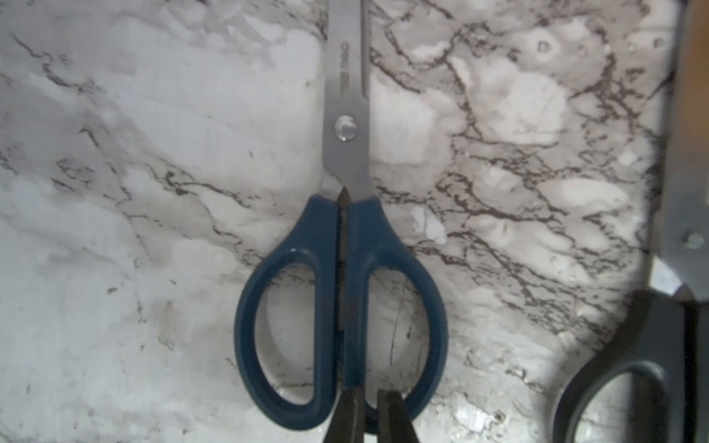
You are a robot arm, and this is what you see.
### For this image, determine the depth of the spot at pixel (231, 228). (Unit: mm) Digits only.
112

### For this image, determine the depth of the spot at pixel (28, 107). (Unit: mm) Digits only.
118

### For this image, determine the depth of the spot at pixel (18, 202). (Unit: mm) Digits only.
121

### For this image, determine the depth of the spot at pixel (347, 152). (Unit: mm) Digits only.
104

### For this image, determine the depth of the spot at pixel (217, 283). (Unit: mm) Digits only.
114

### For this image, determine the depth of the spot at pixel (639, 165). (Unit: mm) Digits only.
95

